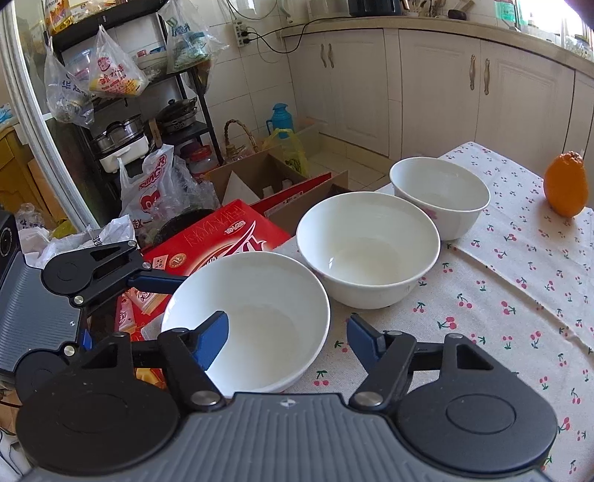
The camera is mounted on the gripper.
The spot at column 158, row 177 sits 98.3cm from the camera.
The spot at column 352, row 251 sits 25.0cm from the camera.
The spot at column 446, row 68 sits 75.3cm from the camera.
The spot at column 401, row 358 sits 7.5cm from the camera.
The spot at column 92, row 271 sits 16.3cm from the camera.
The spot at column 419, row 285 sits 22.3cm from the camera.
